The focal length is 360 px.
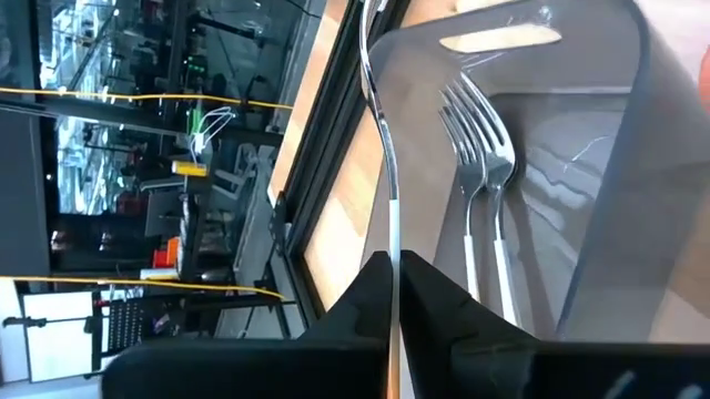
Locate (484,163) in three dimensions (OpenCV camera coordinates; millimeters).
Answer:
(73, -23, 208)

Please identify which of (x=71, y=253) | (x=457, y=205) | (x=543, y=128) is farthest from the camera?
(x=71, y=253)

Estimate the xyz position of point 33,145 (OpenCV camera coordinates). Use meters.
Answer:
(-2.343, -0.415, 2.567)

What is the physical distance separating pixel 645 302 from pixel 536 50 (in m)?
0.134

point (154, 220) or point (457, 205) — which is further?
point (154, 220)

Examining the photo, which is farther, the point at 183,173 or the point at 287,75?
the point at 287,75

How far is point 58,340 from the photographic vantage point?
2688 millimetres

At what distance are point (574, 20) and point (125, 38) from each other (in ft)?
11.824

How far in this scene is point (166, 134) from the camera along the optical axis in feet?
10.154

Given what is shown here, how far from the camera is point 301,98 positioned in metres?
0.488

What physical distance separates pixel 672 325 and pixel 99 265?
3.906 metres

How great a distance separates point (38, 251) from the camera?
280.8 cm

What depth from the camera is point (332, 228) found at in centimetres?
37.9

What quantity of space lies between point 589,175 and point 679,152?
0.033 meters

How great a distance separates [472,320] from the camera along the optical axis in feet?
0.210

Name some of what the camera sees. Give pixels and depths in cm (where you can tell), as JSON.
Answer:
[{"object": "grey tray", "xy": [621, 166], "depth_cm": 15.5}, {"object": "silver-handled fork", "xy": [391, 169]}]

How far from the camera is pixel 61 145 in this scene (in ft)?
9.603

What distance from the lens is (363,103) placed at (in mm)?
340
